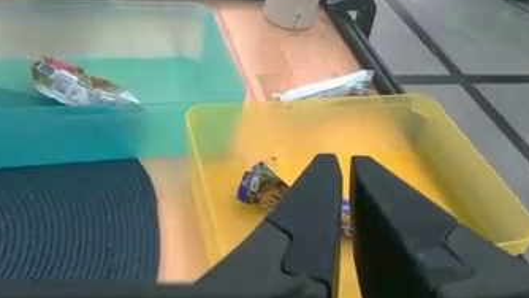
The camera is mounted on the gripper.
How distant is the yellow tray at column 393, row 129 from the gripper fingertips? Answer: 17 inches
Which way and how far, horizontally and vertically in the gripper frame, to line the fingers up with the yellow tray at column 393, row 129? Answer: 4 inches right / 6 inches down
